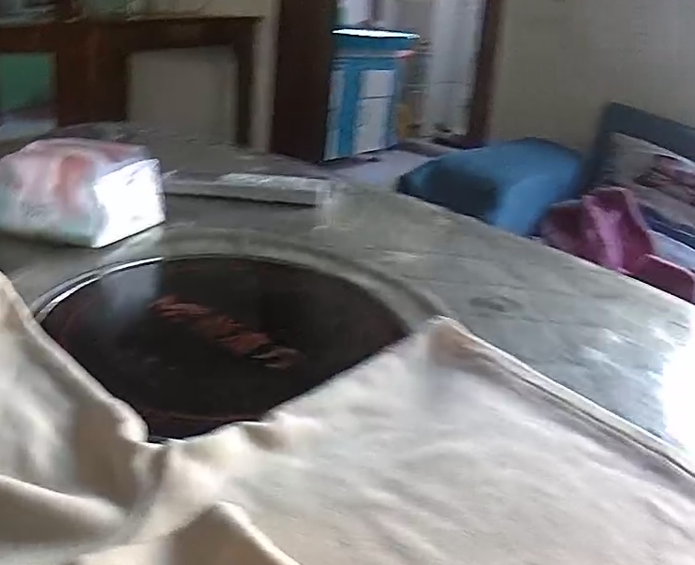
> Point to a cream garment, then give the depth in cm.
(446, 486), 28.8 cm
> Which one's further back, the dark glossy disc at pixel (222, 337) or pixel (628, 268)? Answer in a sentence.
In this photo, of the dark glossy disc at pixel (222, 337) and pixel (628, 268), the more distant one is pixel (628, 268).
> Checking: how far is pixel (259, 56) from my camera right now (cm)? Answer in a sentence.
In this image, the depth of pixel (259, 56) is roughly 259.4 cm.
> What's the distance to pixel (1, 390) from the camera position (cm)? Answer in a sentence.
From the viewpoint of this photo, pixel (1, 390) is 32.2 cm away.
